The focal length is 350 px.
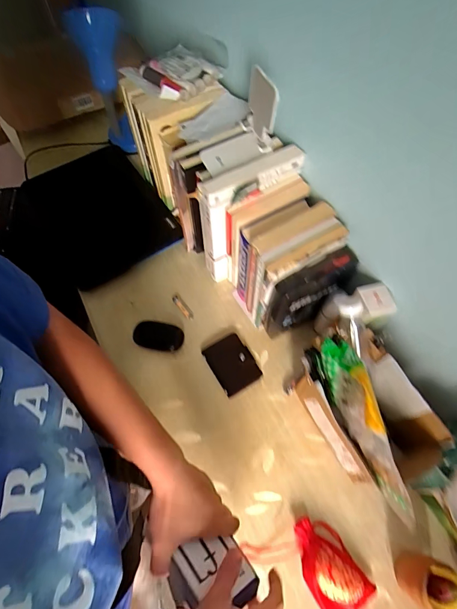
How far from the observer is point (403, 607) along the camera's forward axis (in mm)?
481

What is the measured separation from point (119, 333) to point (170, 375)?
0.133 metres

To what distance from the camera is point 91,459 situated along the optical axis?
1.121ft

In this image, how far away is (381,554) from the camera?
1.678ft

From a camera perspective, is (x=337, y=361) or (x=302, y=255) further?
(x=302, y=255)

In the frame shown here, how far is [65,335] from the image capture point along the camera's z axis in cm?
37.8

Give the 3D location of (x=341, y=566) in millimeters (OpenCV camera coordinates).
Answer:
(157, 362, 478)

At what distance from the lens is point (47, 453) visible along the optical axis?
293mm

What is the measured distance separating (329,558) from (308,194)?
545mm

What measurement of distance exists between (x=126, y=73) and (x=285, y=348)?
0.574 metres

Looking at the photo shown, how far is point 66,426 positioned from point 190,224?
1.500ft

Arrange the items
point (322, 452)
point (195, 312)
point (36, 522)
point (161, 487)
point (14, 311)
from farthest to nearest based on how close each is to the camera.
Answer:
point (195, 312), point (322, 452), point (161, 487), point (14, 311), point (36, 522)

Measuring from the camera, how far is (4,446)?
0.256 m

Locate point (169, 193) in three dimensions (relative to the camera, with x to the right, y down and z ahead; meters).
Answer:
(-0.127, -0.240, 0.743)

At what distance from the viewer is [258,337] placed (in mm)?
665

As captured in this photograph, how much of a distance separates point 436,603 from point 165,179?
2.608 ft

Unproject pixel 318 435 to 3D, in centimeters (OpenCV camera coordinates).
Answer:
(15.3, 22.2, 58.6)

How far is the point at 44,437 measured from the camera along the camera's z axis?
30.1cm

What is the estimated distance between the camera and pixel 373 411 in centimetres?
39.8

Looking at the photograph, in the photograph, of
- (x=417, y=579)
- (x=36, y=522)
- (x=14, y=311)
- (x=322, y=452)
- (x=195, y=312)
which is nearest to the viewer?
(x=36, y=522)

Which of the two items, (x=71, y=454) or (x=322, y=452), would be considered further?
(x=322, y=452)

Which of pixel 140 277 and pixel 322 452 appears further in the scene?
pixel 140 277

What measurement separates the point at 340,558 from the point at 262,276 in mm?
414
